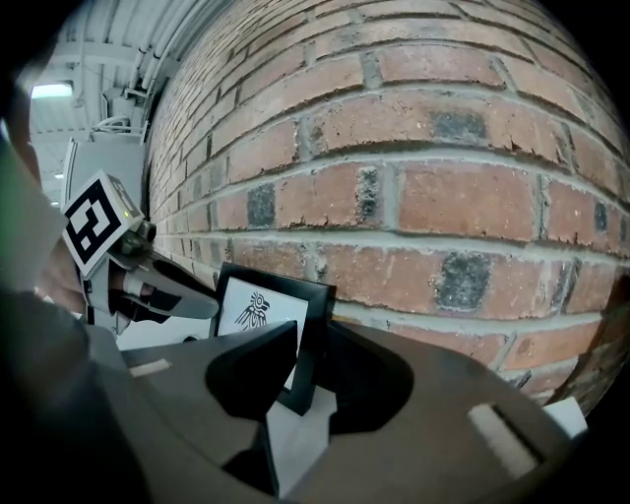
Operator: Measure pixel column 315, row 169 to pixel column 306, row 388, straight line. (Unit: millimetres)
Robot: Approximately 184 mm.
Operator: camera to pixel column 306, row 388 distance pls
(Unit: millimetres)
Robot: 101 mm or so.
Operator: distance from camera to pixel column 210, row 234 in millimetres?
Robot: The depth is 210 mm.
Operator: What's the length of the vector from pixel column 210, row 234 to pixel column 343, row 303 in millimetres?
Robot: Somewhere around 223 mm.
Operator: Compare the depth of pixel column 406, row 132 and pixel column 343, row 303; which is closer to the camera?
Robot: Pixel column 406, row 132 is nearer the lens.
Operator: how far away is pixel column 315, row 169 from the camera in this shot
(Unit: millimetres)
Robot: Depth: 110 mm.
